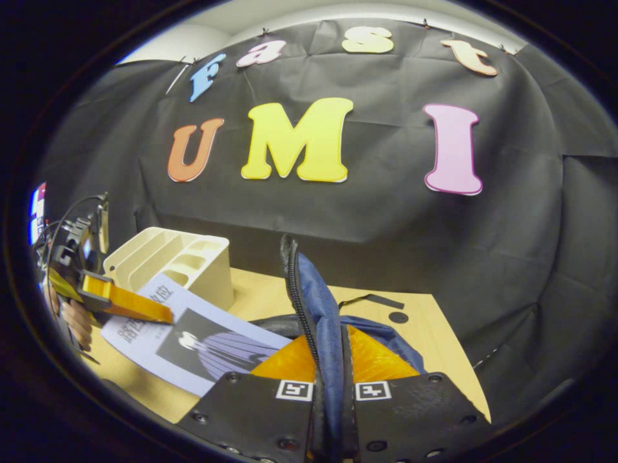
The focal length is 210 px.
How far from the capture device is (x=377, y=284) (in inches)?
23.68

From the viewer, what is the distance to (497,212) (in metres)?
0.414

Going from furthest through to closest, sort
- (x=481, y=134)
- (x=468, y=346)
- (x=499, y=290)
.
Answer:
1. (x=468, y=346)
2. (x=499, y=290)
3. (x=481, y=134)

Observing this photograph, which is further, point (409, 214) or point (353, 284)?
point (353, 284)

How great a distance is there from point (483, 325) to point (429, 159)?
63.1cm

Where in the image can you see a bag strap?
[374, 299]

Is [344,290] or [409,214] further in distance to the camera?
[344,290]

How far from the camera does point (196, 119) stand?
706mm

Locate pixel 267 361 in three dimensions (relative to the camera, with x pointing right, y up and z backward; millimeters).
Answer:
(-24, -75, -89)

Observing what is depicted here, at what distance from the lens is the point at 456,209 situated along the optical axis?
1.496 ft

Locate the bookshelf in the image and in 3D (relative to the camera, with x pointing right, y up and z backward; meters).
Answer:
(181, 260), at (-0.306, -0.067, -0.430)

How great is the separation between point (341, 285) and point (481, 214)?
1.610ft

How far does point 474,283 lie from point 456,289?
6.6 centimetres

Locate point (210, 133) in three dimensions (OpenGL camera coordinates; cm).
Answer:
(-39.9, 45.0, -69.2)

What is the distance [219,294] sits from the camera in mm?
441

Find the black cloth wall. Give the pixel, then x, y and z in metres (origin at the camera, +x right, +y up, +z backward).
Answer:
(503, 244), at (0.556, -0.025, -0.417)

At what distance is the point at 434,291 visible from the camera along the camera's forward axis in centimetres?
54.8

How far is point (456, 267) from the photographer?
1.642ft

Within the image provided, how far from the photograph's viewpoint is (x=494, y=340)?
429 millimetres

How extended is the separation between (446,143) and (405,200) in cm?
21.7
